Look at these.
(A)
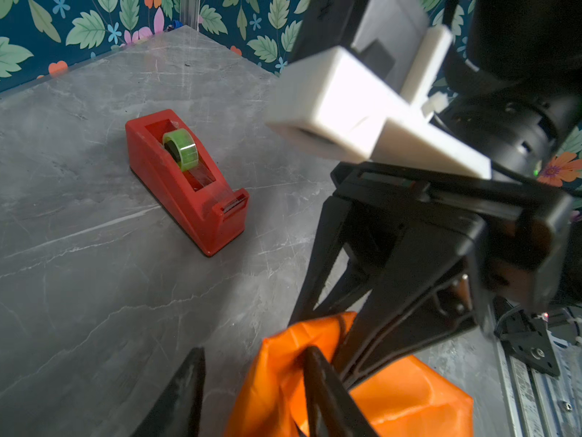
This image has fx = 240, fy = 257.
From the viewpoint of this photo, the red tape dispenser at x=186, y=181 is two hundred thirty-seven millimetres away.
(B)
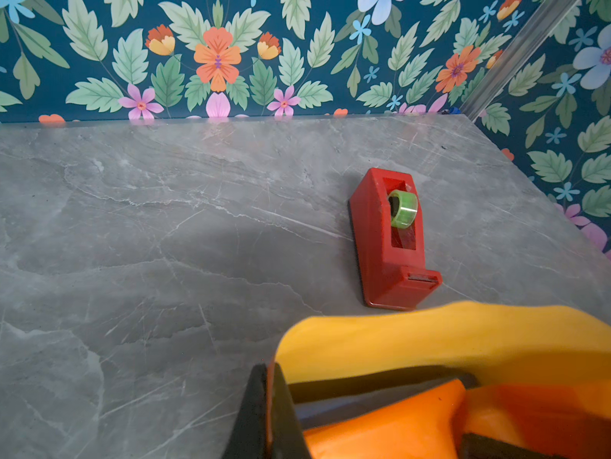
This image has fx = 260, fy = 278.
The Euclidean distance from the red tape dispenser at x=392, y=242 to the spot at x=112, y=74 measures four hundred forty millimetres.
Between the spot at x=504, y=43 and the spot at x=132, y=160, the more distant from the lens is the spot at x=504, y=43.
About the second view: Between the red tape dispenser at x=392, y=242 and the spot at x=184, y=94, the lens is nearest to the red tape dispenser at x=392, y=242.
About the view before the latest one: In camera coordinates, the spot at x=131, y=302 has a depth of two hundred eleven millimetres.
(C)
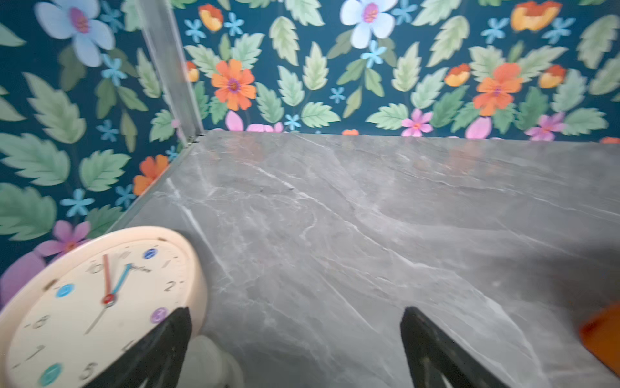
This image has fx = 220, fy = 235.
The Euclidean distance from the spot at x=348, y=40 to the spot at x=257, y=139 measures two hundred thirty-eight millimetres.
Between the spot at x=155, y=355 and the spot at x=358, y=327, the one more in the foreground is the spot at x=155, y=355.
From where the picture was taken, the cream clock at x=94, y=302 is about one hundred seventy millimetres away.
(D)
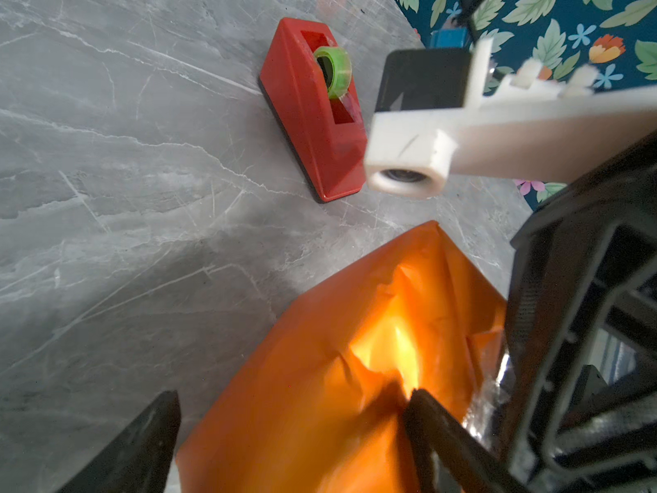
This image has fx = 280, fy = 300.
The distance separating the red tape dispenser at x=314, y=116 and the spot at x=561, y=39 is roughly five hundred forty-five millimetres.
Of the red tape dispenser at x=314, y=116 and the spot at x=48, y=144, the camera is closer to the spot at x=48, y=144.
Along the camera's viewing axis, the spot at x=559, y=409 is eighty-three millimetres out.
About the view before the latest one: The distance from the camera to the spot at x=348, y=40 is three hundred eighty-nine millimetres.
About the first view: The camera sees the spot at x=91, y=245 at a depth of two hundred twenty-one millimetres.
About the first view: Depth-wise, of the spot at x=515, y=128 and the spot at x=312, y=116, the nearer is the spot at x=312, y=116.
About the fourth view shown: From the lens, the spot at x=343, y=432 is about eighty-one millimetres away.
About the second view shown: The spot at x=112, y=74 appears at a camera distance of three hundred thirty-eight millimetres.
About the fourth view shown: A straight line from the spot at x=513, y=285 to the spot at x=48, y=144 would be two hundred seventy-five millimetres long.
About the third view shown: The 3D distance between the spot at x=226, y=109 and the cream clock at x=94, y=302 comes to four hundred one millimetres.
